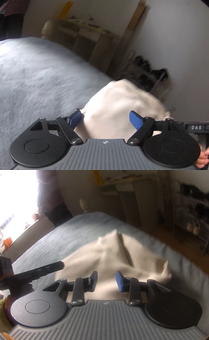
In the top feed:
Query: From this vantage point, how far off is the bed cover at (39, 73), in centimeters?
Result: 24.7 cm.
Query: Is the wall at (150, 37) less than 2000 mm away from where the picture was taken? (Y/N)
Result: Y.
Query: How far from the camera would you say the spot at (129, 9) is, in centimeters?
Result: 99.1 cm.
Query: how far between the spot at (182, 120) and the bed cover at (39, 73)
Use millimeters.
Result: 1742 mm.
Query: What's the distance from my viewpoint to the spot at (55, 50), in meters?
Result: 0.456 m.
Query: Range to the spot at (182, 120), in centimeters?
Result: 111.1 cm.
